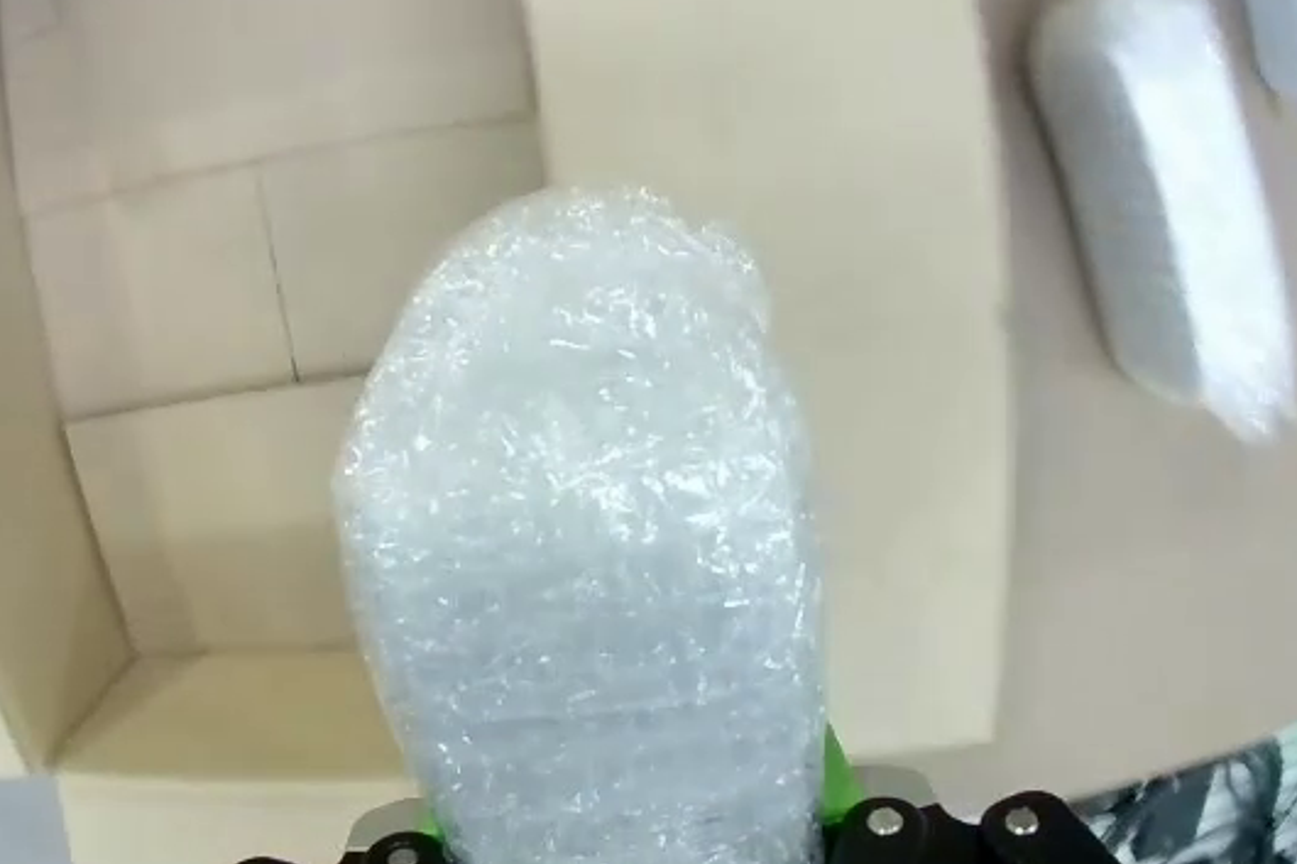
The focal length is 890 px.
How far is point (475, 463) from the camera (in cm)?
9.0
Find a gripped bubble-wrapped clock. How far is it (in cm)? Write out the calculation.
Pixel: (590, 593)
Opposite edges: (358, 629), (819, 591)
Size in pixels = sqrt((819 - 358)**2 + (629 - 591)**2) = 463 px
Real size ~ 5.3 cm
Distance = focal length * real size / size in pixels = 890 * 5.3 / 463 = 10.2 cm
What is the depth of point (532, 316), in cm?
9.4
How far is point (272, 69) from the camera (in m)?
0.312
